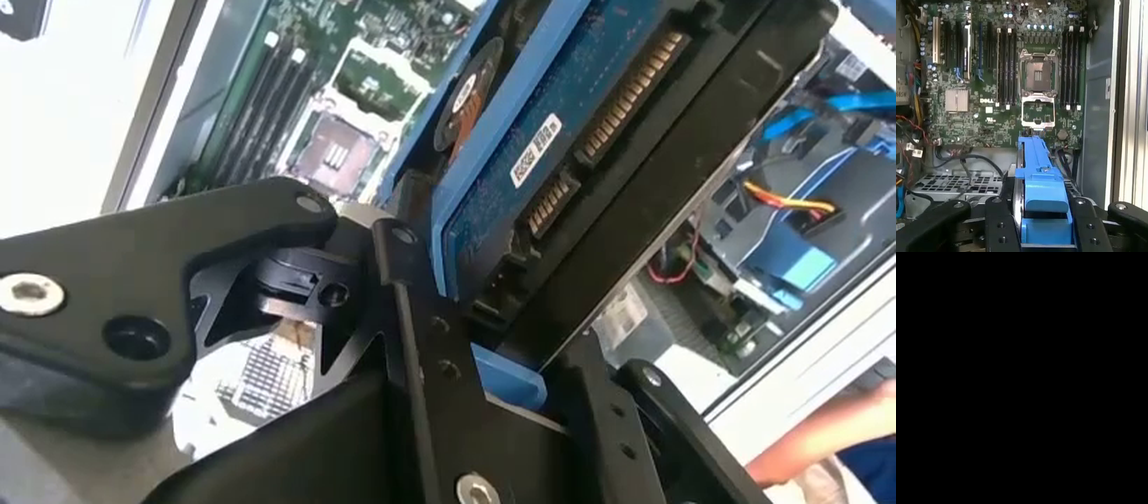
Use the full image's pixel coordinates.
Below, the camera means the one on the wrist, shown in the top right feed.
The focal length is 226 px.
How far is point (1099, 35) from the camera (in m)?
0.378
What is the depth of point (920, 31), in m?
0.434
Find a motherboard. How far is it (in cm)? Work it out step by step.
Pixel: (1004, 74)
Endpoints: (926, 66), (1084, 69)
Span in the image = √((1084 - 926)² + (69 - 66)²) = 158 px
True span ≈ 30.9 cm
Depth = focal length × true span / span in the image = 226 × 30.9 / 158 = 44.2 cm
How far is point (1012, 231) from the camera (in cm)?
8.0
